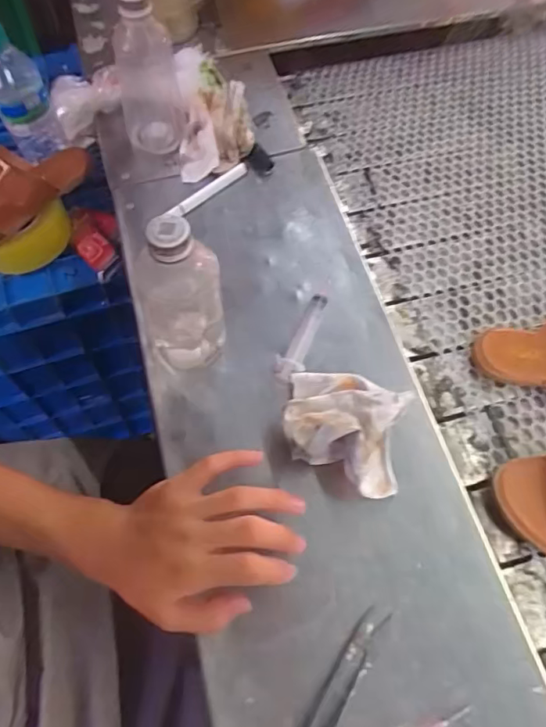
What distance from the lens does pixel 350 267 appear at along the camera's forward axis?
546mm

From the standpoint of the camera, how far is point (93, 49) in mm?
673

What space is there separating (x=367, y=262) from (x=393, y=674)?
0.389 metres

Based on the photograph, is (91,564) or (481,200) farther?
(481,200)

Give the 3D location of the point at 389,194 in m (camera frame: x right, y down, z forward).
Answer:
(0.142, -0.209, 0.634)

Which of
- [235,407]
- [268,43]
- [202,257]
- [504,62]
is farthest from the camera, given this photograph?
[504,62]

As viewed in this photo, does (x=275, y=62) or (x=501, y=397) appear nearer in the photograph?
(x=501, y=397)

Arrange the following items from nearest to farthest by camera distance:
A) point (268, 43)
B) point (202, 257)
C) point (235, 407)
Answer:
1. point (202, 257)
2. point (235, 407)
3. point (268, 43)

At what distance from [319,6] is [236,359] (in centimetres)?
54.3

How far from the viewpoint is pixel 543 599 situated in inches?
18.23

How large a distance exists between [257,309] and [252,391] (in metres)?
0.084

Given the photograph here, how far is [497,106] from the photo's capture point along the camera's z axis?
2.318ft

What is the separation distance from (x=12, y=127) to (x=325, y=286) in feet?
1.374

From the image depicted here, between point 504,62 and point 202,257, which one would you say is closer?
point 202,257

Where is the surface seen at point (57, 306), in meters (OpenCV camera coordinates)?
(-0.277, -0.073, 0.652)

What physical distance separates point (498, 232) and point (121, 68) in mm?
478

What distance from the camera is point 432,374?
53.4cm

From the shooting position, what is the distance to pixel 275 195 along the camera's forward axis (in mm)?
577

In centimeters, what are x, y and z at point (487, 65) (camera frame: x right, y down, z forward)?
(31.5, -43.9, 75.3)

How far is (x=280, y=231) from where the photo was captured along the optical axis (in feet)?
1.824

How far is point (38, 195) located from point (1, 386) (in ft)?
1.126

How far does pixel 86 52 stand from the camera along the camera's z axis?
26.51 inches

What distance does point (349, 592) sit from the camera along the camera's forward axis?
1.400ft
